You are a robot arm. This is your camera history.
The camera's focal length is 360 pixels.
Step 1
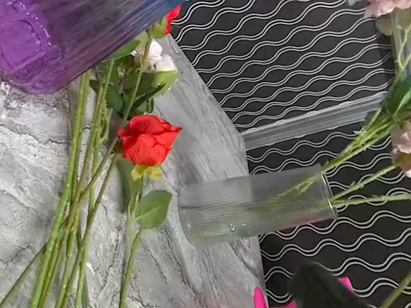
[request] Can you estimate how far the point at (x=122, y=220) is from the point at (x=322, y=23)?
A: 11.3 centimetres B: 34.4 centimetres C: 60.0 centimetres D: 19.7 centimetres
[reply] C
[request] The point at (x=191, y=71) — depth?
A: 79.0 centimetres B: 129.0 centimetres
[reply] A
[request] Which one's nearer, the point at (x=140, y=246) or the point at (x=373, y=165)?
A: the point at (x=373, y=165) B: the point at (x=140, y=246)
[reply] B
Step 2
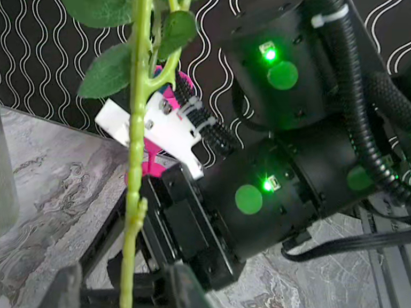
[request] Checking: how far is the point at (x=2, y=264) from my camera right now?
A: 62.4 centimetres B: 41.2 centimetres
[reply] B
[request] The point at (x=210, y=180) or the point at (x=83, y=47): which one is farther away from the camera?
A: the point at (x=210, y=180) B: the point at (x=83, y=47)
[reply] B
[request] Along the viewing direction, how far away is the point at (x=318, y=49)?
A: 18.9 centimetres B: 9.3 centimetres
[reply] A
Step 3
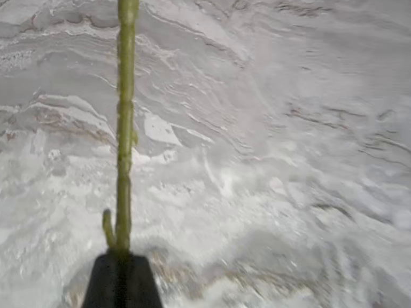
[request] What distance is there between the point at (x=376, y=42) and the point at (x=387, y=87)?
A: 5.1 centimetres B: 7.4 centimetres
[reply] A
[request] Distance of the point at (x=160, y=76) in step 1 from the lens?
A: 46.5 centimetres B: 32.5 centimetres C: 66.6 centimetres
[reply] A
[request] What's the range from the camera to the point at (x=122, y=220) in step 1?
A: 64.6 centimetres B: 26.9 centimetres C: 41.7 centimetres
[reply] C
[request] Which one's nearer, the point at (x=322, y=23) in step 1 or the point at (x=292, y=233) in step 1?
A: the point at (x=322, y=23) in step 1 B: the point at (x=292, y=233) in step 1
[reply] A
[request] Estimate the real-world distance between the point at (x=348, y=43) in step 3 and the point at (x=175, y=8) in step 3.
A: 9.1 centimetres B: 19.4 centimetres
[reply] B
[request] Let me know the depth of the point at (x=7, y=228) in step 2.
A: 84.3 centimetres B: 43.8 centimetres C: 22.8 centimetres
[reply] B
